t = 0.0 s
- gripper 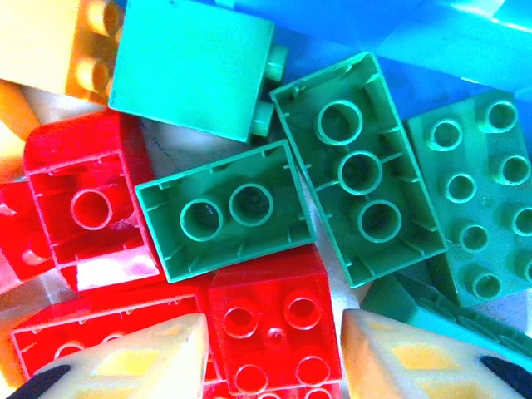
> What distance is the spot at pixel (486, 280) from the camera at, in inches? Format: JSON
{"result_in": 4.2}
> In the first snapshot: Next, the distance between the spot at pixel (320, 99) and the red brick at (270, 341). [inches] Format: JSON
{"result_in": 2.8}
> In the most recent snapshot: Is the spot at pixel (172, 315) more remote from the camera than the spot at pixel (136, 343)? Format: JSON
{"result": true}
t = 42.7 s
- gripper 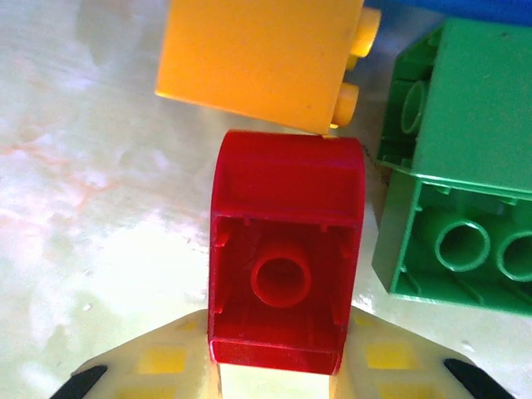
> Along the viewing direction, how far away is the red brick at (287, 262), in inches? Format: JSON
{"result_in": 3.0}
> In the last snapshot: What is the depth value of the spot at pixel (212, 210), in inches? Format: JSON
{"result_in": 2.7}
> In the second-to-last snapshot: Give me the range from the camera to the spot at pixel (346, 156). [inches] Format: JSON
{"result_in": 3.7}
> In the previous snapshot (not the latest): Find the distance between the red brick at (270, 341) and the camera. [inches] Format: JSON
{"result_in": 3.4}
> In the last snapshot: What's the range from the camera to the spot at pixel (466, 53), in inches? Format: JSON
{"result_in": 2.5}
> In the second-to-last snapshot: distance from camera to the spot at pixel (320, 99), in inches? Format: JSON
{"result_in": 3.9}
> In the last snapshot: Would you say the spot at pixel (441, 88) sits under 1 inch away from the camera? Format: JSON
{"result": false}
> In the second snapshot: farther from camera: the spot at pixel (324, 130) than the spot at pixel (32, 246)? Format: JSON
{"result": false}
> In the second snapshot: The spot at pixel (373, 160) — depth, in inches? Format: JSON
{"result_in": 4.0}
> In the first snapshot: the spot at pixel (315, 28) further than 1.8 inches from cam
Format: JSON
{"result": true}
